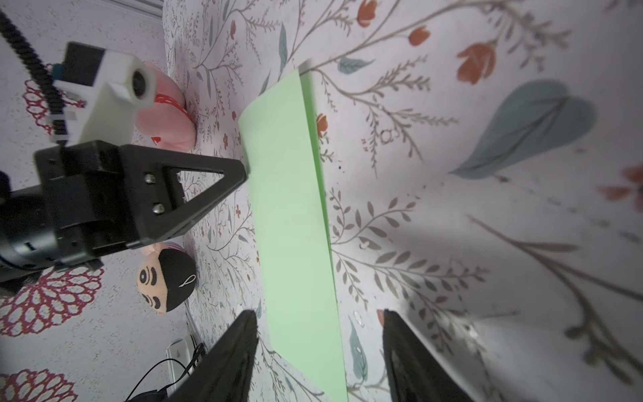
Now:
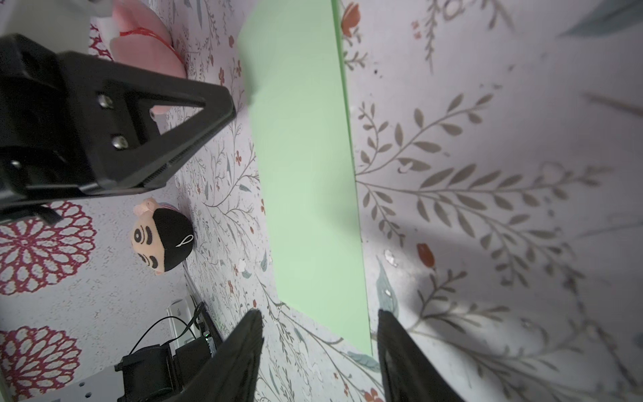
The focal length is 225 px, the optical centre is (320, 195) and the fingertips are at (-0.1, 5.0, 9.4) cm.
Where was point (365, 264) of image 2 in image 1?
[341, 322]
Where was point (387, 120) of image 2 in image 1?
[349, 205]
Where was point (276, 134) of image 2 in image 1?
[269, 198]
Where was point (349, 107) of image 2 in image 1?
[324, 188]
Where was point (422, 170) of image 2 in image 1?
[375, 249]
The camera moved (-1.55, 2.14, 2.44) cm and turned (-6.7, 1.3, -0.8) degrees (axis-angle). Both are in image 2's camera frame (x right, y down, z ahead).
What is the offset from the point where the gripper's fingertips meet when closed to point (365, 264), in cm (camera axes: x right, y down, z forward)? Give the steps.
In image 1: (341, 322)
Lens distortion: small
With the camera's turn undone = (341, 322) rotated by (6.7, -1.3, 0.8) degrees = (333, 289)
Disparity in x = 333 − 365 = -32 px
Pixels from centre = 333 − 320 = 13 px
Depth = (focal length × move right − pixels from centre × move ahead) / disparity = (225 × (-1.55) − 13 × 2.44) / (-32) = (-348.75 − 31.72) / (-32) = -380.47 / (-32) = 11.9 cm
Right of the camera ≈ 2.4 cm
Down from the camera ≈ 3.4 cm
Offset = (right, down, depth) − fingertips = (2.4, 3.4, 11.9) − (-0.1, 5.0, 9.4) = (2.5, -1.6, 2.5) cm
If I closed now, would that point be between the fingertips? no
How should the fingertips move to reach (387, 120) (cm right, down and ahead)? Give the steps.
In image 1: (349, 205)
Lens distortion: small, but non-square pixels can throw off triangulation
Estimated depth ≈ 9.6 cm
Right of the camera ≈ 2.9 cm
Down from the camera ≈ -3.0 cm
Offset = (right, down, depth) − fingertips = (2.9, -3.0, 9.6) − (-0.1, 5.0, 9.4) = (3.0, -8.0, 0.2) cm
If I closed now, would that point be between the fingertips? no
